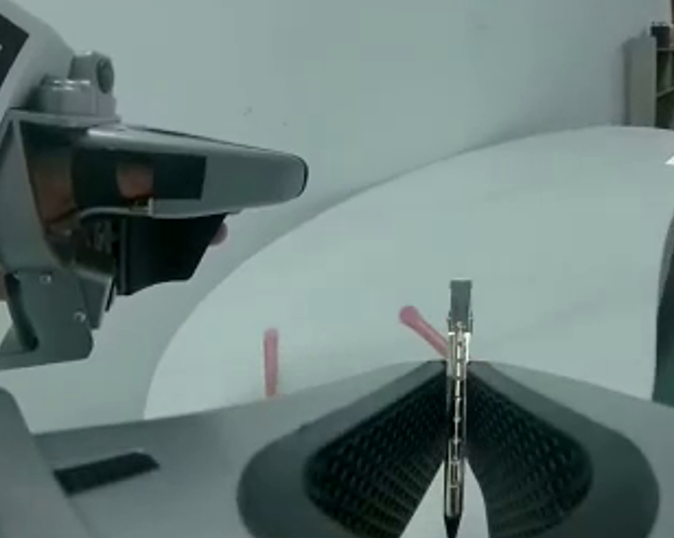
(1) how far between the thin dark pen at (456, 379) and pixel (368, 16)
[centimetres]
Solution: approx. 68.7 centimetres
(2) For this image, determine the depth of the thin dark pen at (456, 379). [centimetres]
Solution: approx. 10.4 centimetres
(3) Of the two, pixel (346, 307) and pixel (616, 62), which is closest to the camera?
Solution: pixel (346, 307)
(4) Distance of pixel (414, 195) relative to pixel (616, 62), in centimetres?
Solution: approx. 124.6 centimetres
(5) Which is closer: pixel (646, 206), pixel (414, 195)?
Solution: pixel (646, 206)
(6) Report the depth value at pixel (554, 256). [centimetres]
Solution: approx. 34.0 centimetres
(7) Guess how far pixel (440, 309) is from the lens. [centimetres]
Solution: approx. 34.3 centimetres
